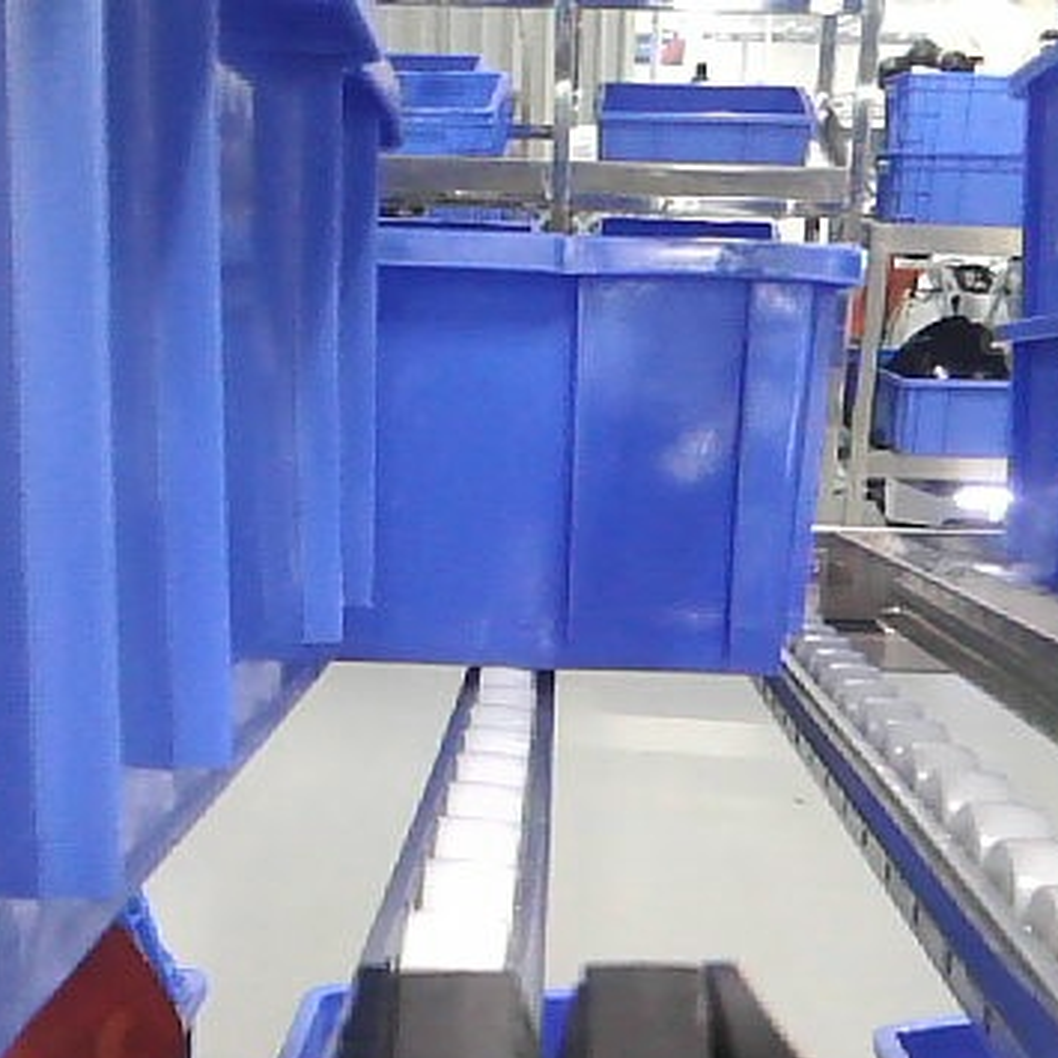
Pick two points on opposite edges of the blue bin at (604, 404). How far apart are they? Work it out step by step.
Real size ~ 17.6 cm
Opposite edges: (589, 665), (615, 239)
Size in the image = sqrt((615 - 589)**2 + (665 - 239)**2) = 427 px
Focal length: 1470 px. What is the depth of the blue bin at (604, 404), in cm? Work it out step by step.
Depth = focal length * real size / size in the image = 1470 * 17.6 / 427 = 60.6 cm
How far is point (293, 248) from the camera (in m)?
0.385
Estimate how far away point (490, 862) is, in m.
0.414
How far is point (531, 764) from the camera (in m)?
0.535
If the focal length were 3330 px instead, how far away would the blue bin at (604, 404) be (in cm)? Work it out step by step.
Depth = focal length * real size / size in the image = 3330 * 17.6 / 427 = 137.3 cm
